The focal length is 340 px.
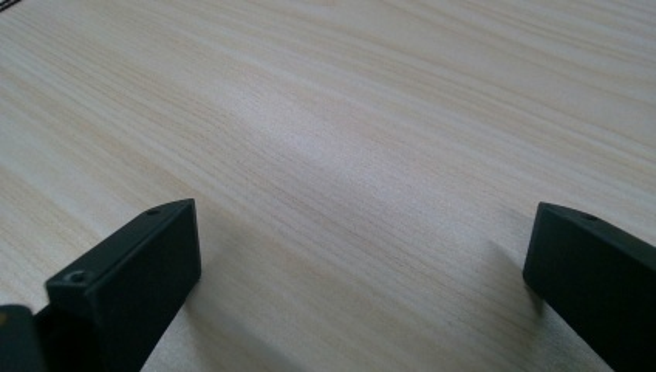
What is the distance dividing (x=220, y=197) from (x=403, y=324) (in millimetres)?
68

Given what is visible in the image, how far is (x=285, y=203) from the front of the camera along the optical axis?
10.9cm

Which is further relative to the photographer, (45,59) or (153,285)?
(45,59)

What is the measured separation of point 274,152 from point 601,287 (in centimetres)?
9.4

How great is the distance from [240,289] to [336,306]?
0.092 ft

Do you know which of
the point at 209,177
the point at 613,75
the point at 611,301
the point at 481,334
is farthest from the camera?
the point at 613,75

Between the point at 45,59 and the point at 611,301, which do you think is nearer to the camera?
the point at 611,301

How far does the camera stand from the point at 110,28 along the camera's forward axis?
0.145 metres

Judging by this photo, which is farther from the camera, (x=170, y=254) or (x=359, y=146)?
(x=359, y=146)

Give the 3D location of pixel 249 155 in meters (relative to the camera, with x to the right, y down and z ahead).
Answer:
(-0.027, -0.010, 0.117)

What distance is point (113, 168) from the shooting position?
11.4 centimetres

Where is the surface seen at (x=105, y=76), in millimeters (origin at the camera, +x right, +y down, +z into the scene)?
(-88, -43, 133)

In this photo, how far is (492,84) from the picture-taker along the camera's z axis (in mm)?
131

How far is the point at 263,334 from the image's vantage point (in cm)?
9.2

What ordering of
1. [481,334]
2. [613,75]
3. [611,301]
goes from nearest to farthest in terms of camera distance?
[611,301] → [481,334] → [613,75]

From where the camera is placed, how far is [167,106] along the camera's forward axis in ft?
0.414

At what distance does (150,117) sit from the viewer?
124 millimetres

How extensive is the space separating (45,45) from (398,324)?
0.175m

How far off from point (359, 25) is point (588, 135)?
0.099m

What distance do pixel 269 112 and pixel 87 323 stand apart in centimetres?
9.0

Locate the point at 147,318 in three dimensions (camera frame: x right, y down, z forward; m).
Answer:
(-0.034, 0.025, 0.063)

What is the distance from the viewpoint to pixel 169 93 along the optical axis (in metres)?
0.129

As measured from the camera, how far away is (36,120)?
123 mm
